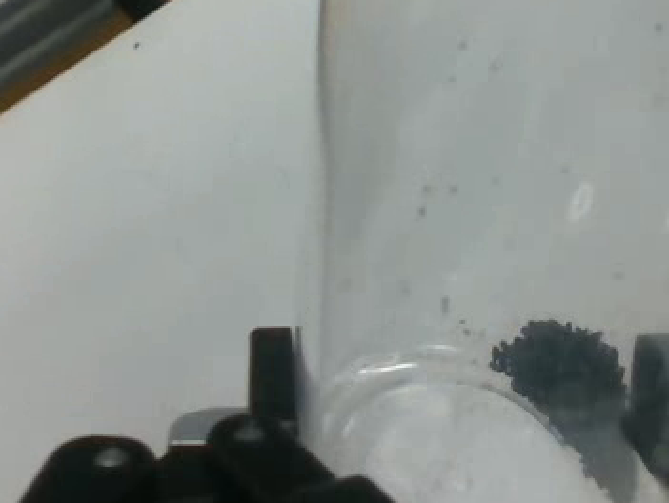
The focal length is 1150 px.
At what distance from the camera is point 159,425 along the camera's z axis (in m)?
0.48

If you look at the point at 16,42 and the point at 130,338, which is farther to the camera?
the point at 16,42

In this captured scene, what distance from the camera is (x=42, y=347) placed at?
52.7cm

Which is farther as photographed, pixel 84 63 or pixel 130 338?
pixel 84 63

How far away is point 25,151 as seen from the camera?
0.59m

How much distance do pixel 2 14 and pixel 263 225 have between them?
12.13 inches

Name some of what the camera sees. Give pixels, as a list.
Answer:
- jar (580,98)

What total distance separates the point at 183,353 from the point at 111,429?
4.4 centimetres

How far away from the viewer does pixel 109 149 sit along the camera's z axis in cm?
56.9

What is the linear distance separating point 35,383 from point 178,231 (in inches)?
3.68

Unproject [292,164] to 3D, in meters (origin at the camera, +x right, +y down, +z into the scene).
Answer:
(-0.019, -0.039, 0.519)

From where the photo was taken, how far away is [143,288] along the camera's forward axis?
1.706 ft

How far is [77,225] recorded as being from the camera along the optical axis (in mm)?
554

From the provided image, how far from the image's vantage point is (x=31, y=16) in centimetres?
72.0

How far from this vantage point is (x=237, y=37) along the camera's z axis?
569 mm

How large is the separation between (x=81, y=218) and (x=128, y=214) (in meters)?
0.03

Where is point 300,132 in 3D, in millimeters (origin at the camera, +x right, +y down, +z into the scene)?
(-16, -55, 526)

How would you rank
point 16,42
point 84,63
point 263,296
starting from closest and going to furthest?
1. point 263,296
2. point 84,63
3. point 16,42
